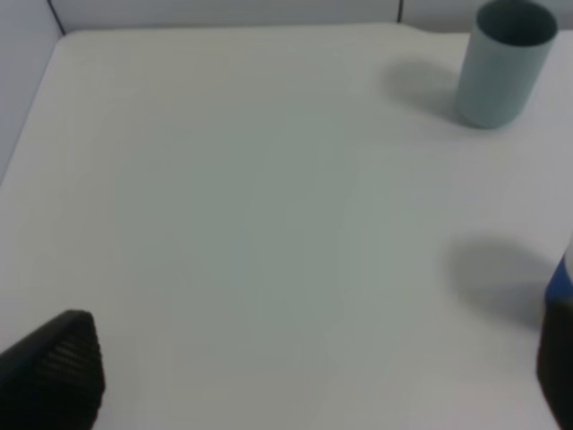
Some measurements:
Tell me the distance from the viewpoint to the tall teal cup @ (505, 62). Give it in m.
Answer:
0.47 m.
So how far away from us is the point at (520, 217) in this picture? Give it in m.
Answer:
0.46 m.
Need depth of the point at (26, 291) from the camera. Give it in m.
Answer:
0.44 m.
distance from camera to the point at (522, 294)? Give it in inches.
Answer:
16 in.
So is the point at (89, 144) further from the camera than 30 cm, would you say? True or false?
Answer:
True.
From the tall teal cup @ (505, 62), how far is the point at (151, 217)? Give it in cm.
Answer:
33 cm.
